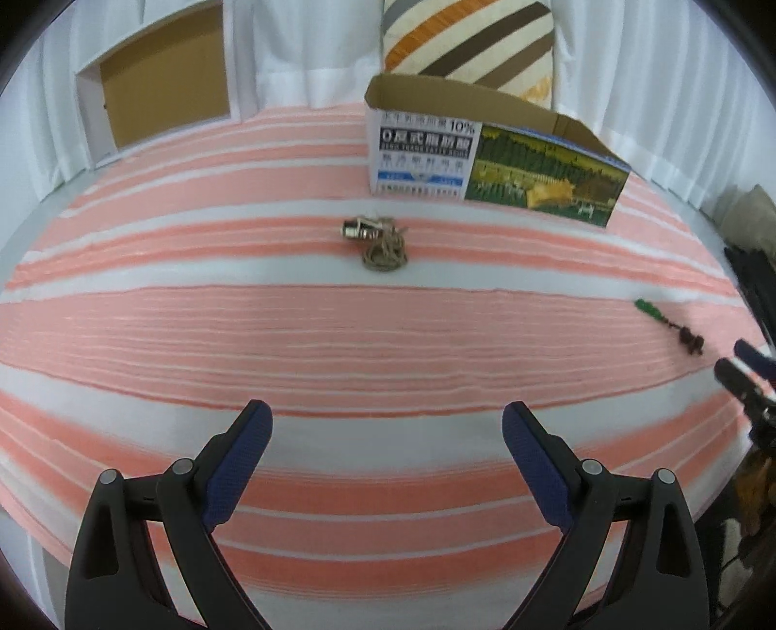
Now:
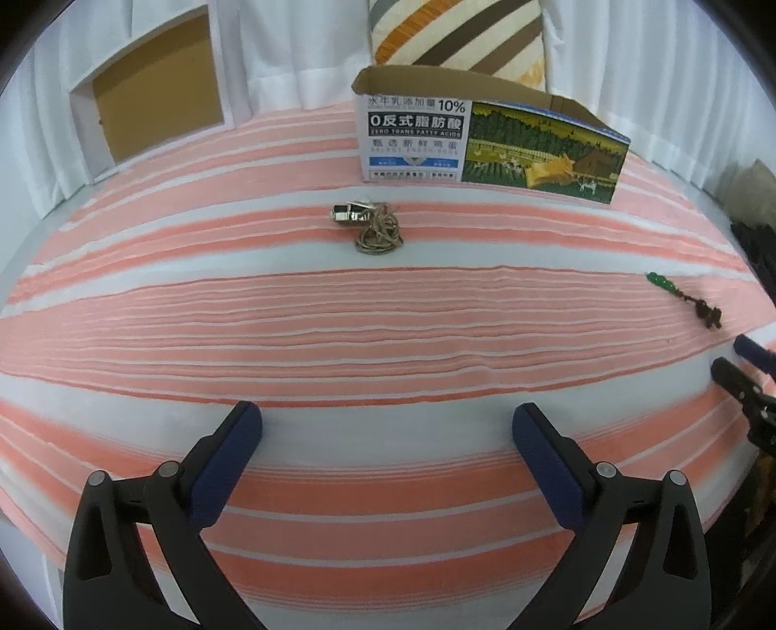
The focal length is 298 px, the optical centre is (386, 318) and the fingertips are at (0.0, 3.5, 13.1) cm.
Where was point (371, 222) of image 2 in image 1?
[379, 240]
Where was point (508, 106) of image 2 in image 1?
[515, 131]
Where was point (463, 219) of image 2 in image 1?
[464, 239]
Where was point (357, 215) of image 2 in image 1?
[366, 232]
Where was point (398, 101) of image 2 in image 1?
[411, 118]
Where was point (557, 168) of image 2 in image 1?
[558, 191]
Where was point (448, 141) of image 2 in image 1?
[455, 160]
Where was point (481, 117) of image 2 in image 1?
[489, 139]
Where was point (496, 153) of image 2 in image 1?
[500, 175]
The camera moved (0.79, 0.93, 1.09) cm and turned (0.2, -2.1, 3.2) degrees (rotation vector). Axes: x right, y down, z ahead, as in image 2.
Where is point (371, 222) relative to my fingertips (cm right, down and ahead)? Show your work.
Match in image 1: (379, 240)
Lens distortion: too large to triangulate
Depth by eye ≈ 17.0 cm
Right of the camera ≈ -0.9 cm
Down from the camera ≈ -5.7 cm
Offset = (right, down, depth) - fingertips = (-0.9, -5.7, 17.0) - (0.0, 3.5, 13.1) = (-0.9, -9.2, 3.9) cm
If I closed now, would that point be between the fingertips? no
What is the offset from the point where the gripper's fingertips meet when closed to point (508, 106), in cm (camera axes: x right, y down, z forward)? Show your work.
Match in image 1: (515, 131)
Lens distortion: too large to triangulate
Depth by eye ≈ 17.8 cm
Right of the camera ≈ 9.7 cm
Down from the camera ≈ -16.9 cm
Offset = (right, down, depth) - fingertips = (9.7, -16.9, 17.8) - (0.0, 3.5, 13.1) = (9.7, -20.4, 4.7) cm
If I closed now, would that point be between the fingertips? no
